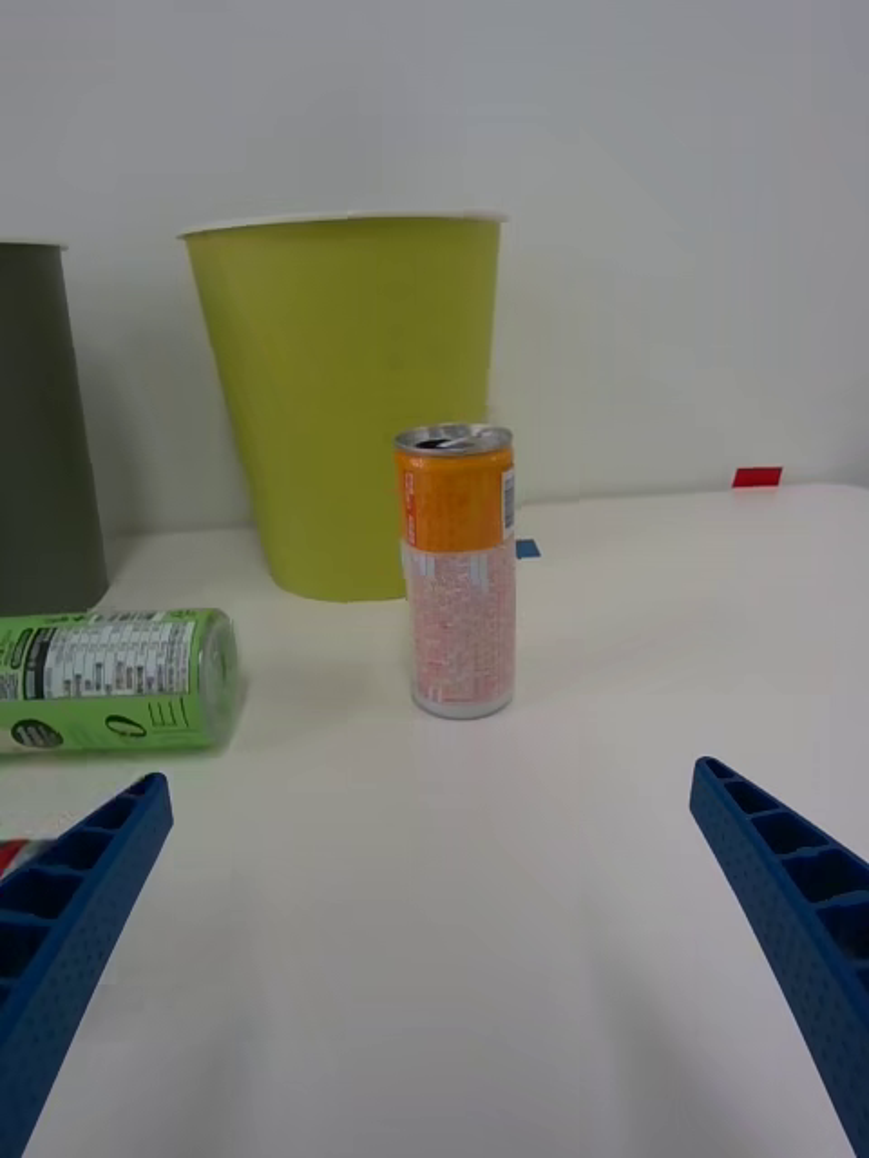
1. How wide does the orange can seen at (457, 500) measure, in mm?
51 mm.
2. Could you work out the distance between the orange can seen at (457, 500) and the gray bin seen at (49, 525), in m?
0.293 m.
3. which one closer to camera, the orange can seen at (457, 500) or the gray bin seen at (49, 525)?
The orange can.
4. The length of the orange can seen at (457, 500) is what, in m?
0.139 m.
